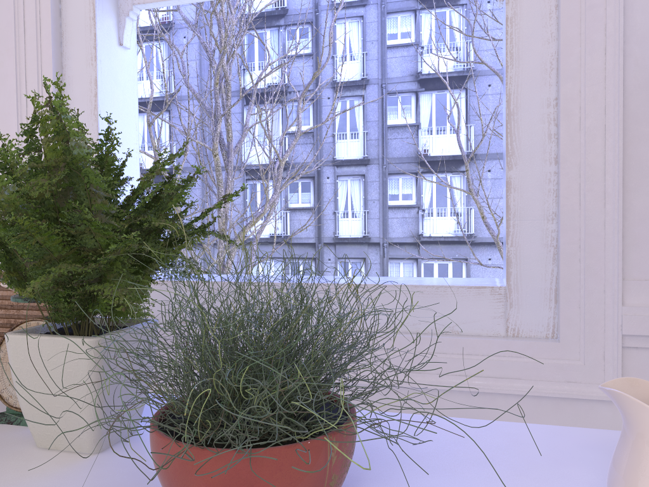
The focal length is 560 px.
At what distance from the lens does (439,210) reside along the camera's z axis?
14.7 ft

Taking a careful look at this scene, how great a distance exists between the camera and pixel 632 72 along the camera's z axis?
1098mm

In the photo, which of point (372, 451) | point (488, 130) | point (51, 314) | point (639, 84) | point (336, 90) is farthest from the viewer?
point (336, 90)

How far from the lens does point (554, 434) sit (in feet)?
2.81

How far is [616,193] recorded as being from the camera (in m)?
1.10

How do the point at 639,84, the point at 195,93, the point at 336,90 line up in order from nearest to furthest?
the point at 639,84 < the point at 195,93 < the point at 336,90

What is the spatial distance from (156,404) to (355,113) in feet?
14.1

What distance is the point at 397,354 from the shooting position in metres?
1.24

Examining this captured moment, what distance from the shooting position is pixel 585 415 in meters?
1.14

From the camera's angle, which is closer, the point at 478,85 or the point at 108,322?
the point at 108,322

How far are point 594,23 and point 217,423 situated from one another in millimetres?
1032

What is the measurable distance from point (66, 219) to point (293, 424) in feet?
1.32

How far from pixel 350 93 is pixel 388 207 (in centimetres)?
100

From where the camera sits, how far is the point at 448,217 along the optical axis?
4470 millimetres

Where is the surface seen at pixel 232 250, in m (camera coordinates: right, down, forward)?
(-0.53, 0.04, 3.24)

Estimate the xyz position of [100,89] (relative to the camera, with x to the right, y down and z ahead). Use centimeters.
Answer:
(-59, -41, 149)

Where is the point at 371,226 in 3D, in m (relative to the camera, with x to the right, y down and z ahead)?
(0.39, -0.14, 4.65)

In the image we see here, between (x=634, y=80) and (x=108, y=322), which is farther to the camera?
(x=634, y=80)

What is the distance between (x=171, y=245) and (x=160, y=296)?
23.1 inches

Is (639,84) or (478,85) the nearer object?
(639,84)

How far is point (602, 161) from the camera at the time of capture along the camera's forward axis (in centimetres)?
111

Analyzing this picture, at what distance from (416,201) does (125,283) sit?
392 centimetres

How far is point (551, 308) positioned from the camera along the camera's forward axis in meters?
1.19
